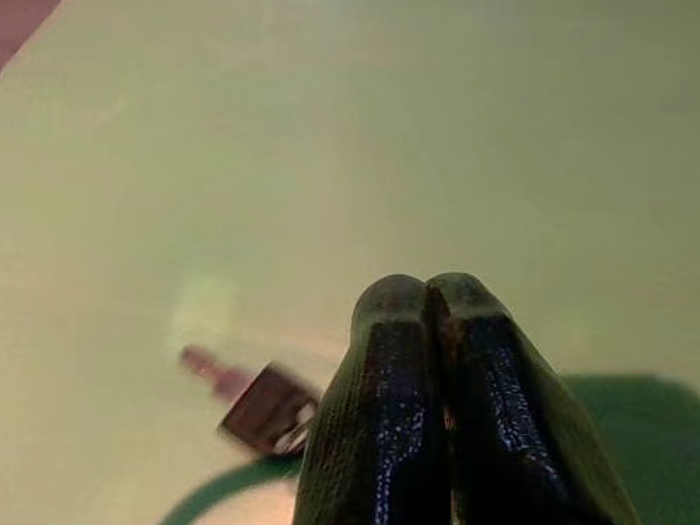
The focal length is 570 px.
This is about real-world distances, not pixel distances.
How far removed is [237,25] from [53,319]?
0.406 ft

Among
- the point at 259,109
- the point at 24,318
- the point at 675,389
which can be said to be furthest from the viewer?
the point at 259,109

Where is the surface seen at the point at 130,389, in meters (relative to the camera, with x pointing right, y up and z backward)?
(-0.054, -0.031, -0.142)

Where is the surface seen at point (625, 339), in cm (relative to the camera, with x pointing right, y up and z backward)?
(6.7, -1.9, -13.4)

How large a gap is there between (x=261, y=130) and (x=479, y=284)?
114mm

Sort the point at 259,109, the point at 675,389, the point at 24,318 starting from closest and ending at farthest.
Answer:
the point at 675,389 < the point at 24,318 < the point at 259,109

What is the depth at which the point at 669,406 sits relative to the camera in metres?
0.126

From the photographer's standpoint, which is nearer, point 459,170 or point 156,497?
point 156,497

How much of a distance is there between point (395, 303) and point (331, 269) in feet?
0.226

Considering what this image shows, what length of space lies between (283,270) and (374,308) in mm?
73

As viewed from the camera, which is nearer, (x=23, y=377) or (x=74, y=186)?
(x=23, y=377)

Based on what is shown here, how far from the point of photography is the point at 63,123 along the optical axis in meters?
0.196

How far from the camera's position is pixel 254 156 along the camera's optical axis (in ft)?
0.584

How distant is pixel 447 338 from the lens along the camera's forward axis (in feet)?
0.258

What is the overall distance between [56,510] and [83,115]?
127 mm

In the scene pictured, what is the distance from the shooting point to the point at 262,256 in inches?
6.22

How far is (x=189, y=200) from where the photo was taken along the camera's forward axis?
0.564 feet

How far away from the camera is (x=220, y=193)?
0.172 m

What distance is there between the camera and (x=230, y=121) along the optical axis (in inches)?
7.37

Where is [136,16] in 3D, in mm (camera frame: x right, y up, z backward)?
(-82, 95, -221)

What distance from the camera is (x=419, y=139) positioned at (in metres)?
0.175

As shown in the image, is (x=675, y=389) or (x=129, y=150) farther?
(x=129, y=150)
